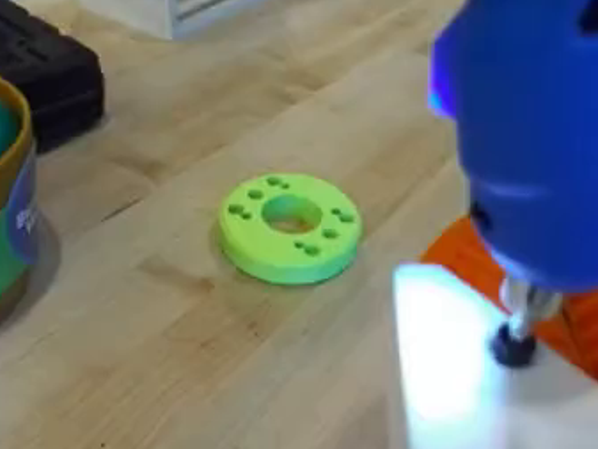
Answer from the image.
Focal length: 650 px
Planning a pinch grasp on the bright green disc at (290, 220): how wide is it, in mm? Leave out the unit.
85
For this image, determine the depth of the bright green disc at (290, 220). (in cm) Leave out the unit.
42.1
